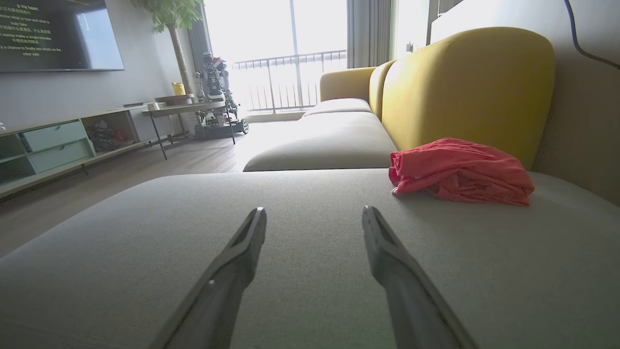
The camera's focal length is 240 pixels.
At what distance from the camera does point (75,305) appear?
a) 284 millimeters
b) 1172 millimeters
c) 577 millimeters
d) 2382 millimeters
a
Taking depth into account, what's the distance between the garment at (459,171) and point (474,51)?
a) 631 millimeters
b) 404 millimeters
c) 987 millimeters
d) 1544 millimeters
b
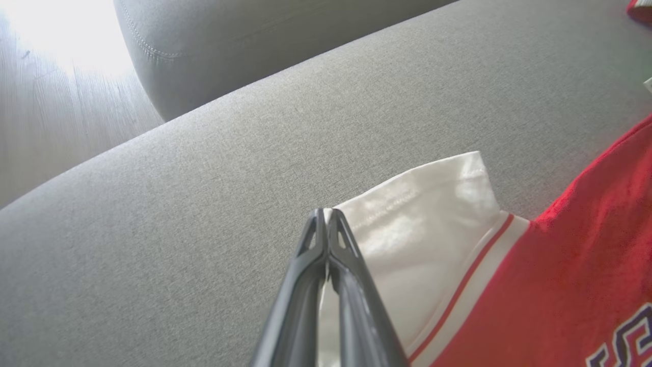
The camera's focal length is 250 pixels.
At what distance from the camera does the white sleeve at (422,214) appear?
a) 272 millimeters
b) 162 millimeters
b
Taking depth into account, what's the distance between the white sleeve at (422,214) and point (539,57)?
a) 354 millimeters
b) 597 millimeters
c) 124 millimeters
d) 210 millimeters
d
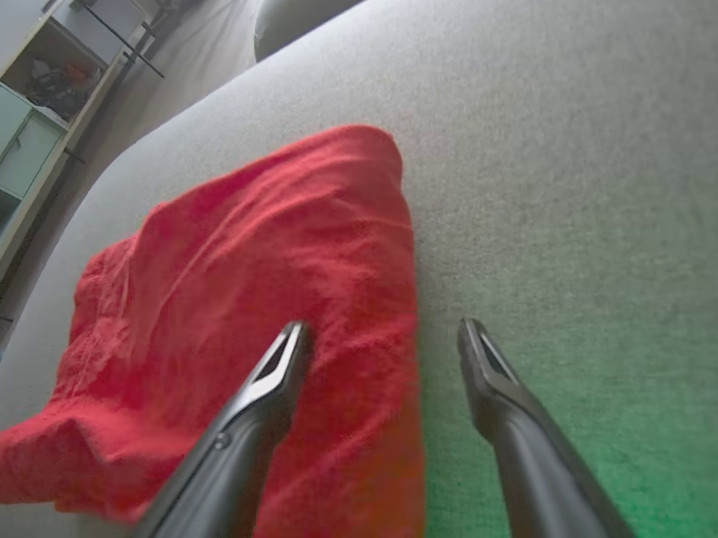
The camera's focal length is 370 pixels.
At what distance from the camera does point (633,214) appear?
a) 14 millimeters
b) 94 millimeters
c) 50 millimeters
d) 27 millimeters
b
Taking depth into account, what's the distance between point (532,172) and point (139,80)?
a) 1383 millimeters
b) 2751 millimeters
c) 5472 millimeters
b
